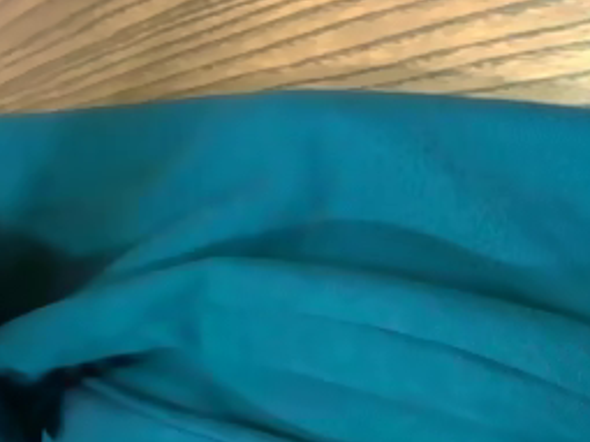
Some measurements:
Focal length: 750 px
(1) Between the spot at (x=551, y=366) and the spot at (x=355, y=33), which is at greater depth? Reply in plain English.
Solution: The spot at (x=355, y=33).
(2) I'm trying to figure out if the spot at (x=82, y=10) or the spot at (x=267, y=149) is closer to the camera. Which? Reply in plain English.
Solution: The spot at (x=267, y=149), I think.
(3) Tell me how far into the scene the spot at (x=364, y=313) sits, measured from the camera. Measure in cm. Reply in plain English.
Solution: Around 24.7 centimetres.
